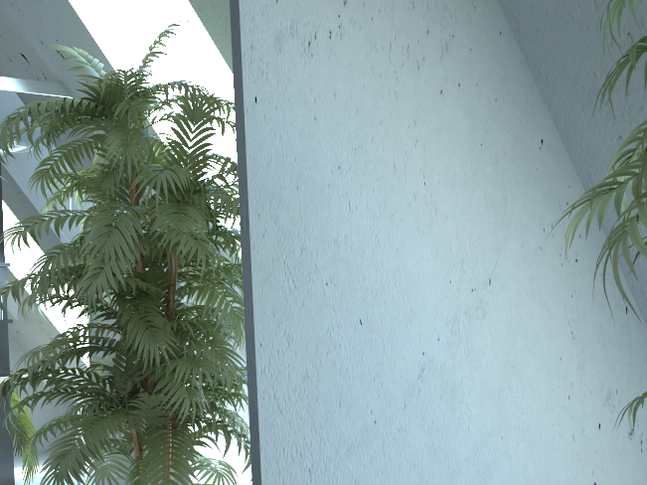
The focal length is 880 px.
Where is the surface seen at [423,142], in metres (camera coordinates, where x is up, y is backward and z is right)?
(0.24, -2.10, 0.24)

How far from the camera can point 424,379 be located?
80.7 inches

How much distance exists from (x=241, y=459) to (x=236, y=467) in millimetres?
19

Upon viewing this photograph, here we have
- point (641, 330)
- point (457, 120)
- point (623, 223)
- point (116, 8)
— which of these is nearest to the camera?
point (623, 223)

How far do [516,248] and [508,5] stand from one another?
63 centimetres

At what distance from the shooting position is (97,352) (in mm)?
1539

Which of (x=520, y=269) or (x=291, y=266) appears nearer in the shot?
(x=291, y=266)

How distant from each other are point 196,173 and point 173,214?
0.10m

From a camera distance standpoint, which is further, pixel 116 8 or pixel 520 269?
pixel 520 269

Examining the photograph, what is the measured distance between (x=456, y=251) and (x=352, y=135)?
42 centimetres

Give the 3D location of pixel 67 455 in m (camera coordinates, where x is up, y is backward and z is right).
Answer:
(-0.36, -1.49, -0.44)

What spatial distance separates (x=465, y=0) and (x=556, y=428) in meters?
1.16

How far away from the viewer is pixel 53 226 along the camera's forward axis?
1503 mm

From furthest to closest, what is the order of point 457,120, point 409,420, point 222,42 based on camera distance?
point 457,120, point 409,420, point 222,42

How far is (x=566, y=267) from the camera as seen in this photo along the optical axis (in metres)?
2.45

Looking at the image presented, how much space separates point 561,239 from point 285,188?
0.97 m

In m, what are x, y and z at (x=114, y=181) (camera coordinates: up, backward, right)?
(0.11, -1.59, -0.37)

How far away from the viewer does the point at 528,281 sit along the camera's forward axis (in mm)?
2335

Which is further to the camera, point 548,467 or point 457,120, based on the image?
point 548,467

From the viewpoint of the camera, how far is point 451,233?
2.15 m

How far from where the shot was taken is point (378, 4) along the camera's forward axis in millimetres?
2034

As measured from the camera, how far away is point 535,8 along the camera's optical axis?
2275 mm

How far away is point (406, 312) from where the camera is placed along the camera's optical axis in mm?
2025
